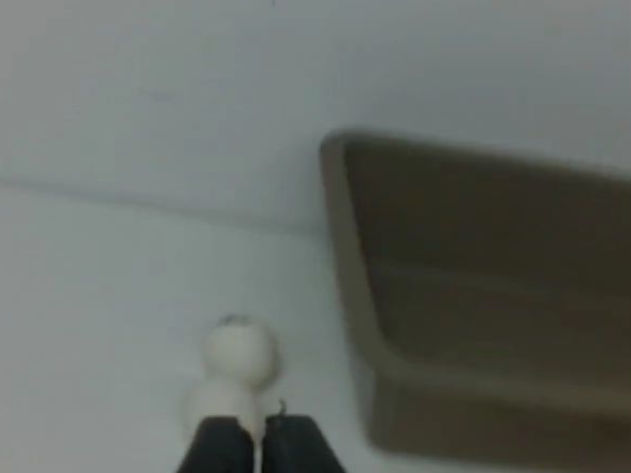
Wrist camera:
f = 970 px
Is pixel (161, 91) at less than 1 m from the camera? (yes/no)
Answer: Yes
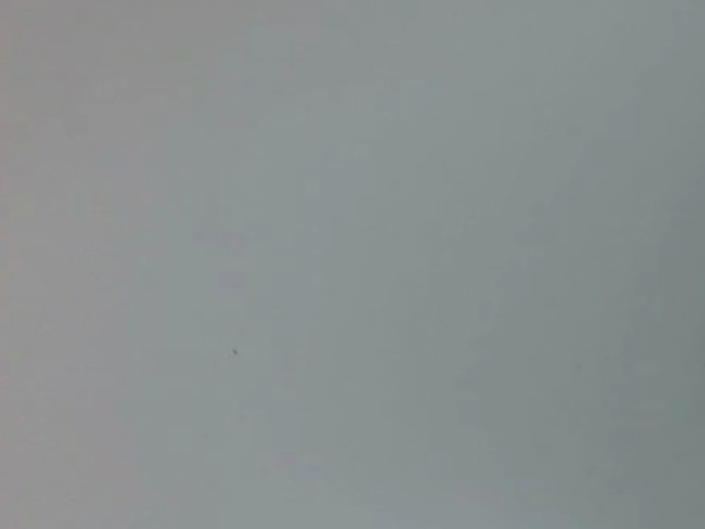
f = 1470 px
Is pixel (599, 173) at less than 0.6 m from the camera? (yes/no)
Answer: Yes
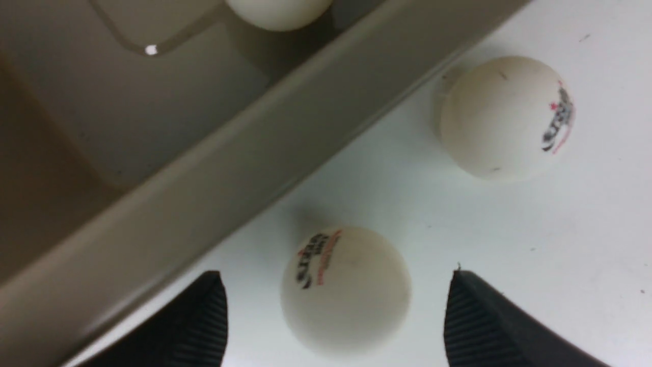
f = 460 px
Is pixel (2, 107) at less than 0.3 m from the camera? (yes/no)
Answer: Yes
